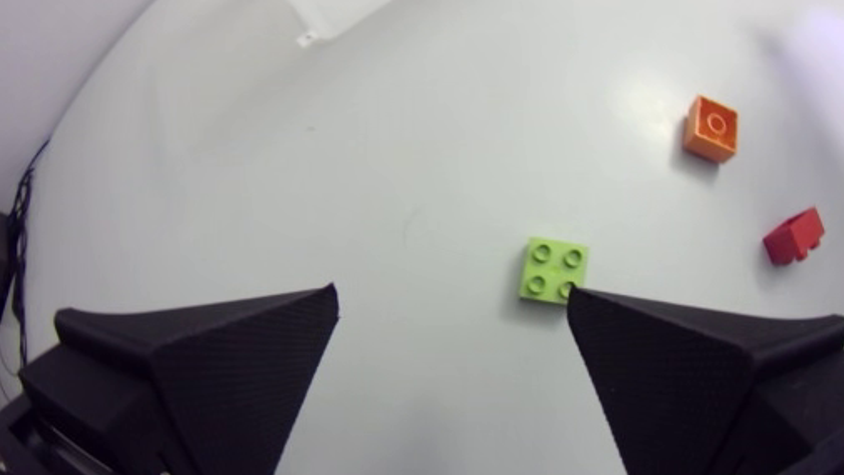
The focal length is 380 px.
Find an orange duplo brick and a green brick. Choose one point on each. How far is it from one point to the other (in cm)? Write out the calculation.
Orange duplo brick: pixel (709, 137), depth ~ 19.2 cm
Green brick: pixel (554, 265), depth ~ 18.4 cm
Offset across the image ~ 12.9 cm
Depth offset = 19.2 - 18.4 = 0.8 cm
Straight-line distance = sqrt(offset across the image**2 + depth offset**2) = sqrt(12.9**2 + 0.8**2) = 12.9 cm
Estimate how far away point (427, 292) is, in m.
0.208
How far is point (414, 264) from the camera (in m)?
0.214
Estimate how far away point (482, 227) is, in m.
0.214
